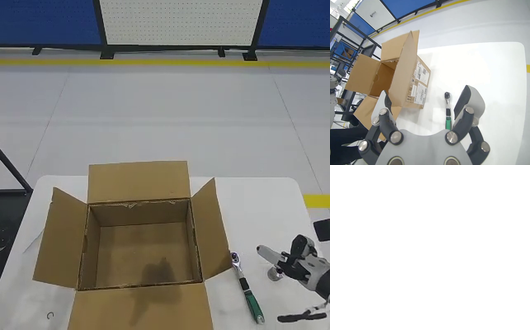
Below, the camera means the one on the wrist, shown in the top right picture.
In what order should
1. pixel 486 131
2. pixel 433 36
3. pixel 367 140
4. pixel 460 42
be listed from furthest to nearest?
pixel 433 36 > pixel 460 42 > pixel 486 131 > pixel 367 140

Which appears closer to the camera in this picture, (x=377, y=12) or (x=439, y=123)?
(x=439, y=123)

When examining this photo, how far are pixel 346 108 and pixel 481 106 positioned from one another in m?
1.031

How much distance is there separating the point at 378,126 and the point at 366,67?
492 millimetres

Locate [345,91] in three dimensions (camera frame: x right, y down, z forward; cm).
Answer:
(-90.2, 10.7, 76.9)

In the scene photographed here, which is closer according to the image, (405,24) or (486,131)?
(486,131)

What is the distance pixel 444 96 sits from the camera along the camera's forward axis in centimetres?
38.3

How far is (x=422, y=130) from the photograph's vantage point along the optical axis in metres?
0.382

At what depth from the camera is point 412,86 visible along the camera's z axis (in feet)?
1.041

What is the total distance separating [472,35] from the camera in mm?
1160

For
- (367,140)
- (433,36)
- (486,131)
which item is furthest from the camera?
(433,36)

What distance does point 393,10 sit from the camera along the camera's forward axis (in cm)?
221.8

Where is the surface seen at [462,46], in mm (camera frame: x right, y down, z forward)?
(197, -207, 430)

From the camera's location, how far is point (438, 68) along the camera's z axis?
45.5 centimetres

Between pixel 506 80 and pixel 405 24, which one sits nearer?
pixel 506 80

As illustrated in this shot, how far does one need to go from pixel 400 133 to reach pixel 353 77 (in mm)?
529

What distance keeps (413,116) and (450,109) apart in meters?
0.214

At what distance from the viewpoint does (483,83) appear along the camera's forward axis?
323 mm

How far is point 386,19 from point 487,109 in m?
3.678

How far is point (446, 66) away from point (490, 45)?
0.243 metres

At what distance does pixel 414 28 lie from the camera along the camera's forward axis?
198.9 centimetres

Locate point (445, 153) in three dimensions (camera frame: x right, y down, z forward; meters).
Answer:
(0.011, 0.048, 0.049)

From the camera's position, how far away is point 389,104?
0.100 m
